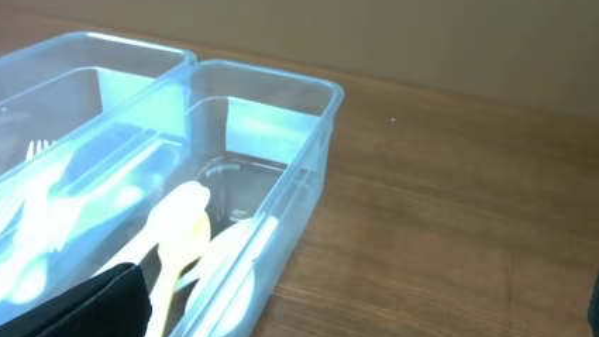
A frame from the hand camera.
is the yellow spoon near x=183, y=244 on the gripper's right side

no

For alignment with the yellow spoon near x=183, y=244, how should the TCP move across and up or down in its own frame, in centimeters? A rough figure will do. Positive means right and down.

-13, 14

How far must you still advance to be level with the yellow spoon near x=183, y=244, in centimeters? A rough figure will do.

18

